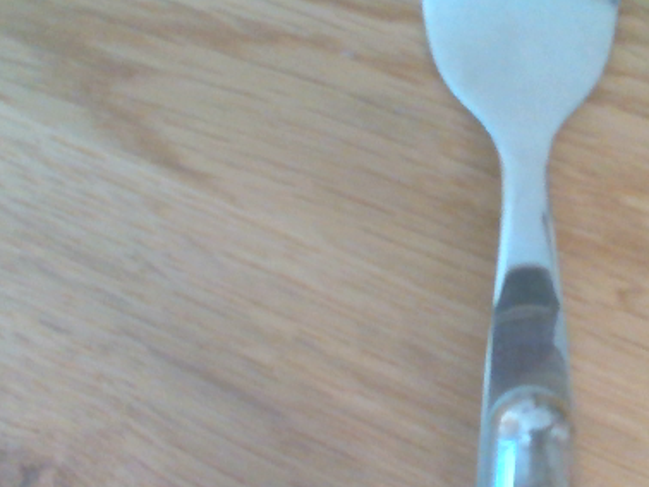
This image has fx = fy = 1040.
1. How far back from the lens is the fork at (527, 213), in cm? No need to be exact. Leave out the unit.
14
